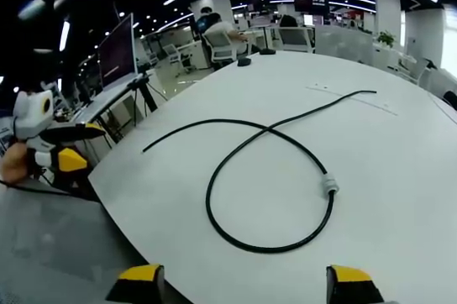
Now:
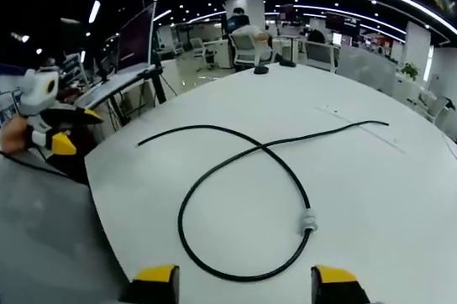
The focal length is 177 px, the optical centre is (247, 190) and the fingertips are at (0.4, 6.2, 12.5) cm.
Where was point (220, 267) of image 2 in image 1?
[258, 243]
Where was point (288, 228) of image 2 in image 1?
[312, 195]
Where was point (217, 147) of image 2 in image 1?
[224, 137]
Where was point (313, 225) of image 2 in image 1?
[335, 186]
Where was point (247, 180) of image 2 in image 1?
[262, 160]
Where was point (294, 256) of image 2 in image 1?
[325, 218]
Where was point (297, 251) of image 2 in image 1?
[326, 214]
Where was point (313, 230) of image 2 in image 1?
[336, 191]
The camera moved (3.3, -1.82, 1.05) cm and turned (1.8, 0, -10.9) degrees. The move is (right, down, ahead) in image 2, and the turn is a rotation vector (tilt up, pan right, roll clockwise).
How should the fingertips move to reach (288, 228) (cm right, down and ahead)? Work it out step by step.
In image 1: (312, 195)
Lens distortion: too large to triangulate
Depth ≈ 22.4 cm
Right of the camera ≈ 5.3 cm
Down from the camera ≈ 5.1 cm
Offset = (right, down, depth) - fingertips = (5.3, 5.1, 22.4) - (0.4, 6.2, 12.5) = (4.9, -1.1, 9.9) cm
If I closed now, would that point be between the fingertips? no
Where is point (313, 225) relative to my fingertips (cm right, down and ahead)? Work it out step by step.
In image 1: (335, 186)
Lens distortion: too large to triangulate
Depth ≈ 20.9 cm
Right of the camera ≈ 8.2 cm
Down from the camera ≈ 4.4 cm
Offset = (right, down, depth) - fingertips = (8.2, 4.4, 20.9) - (0.4, 6.2, 12.5) = (7.8, -1.8, 8.4) cm
If I closed now, would that point be between the fingertips? no
